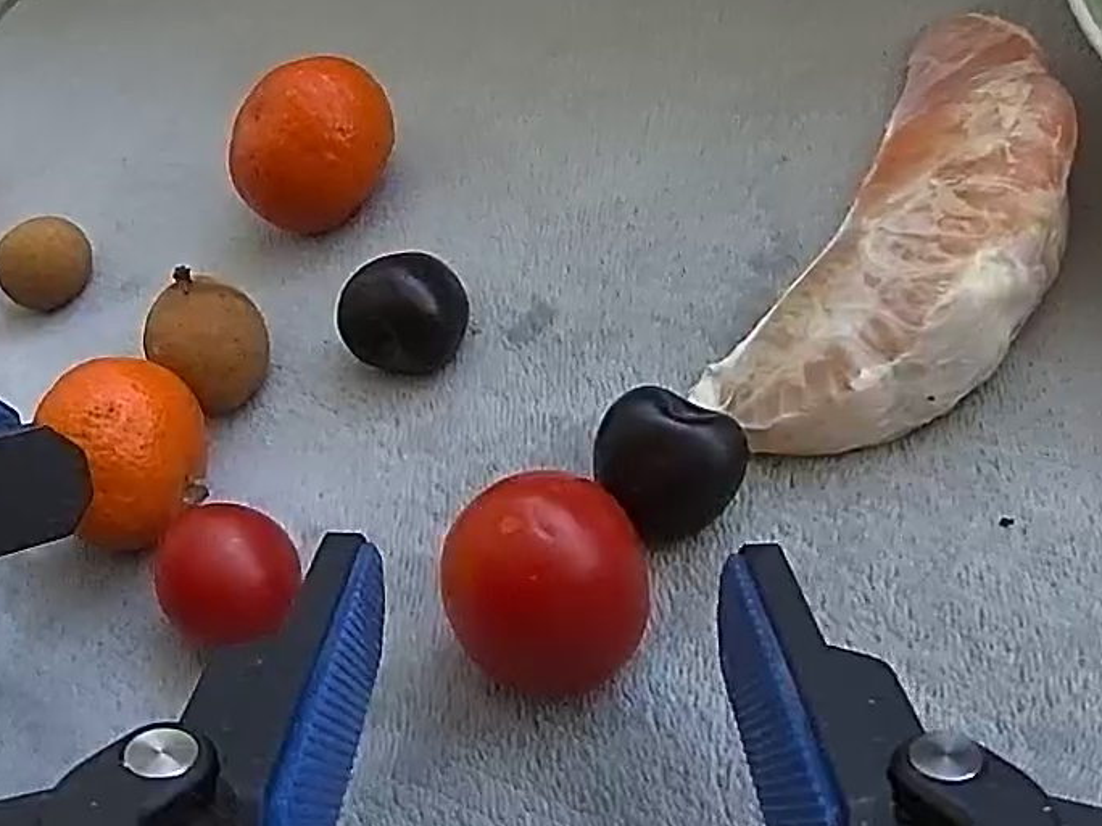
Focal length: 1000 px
* **required jaw opening for the red tomato at pixel [546, 574]:** 28 mm.
* **distance camera to the red tomato at pixel [546, 574]:** 126 mm.
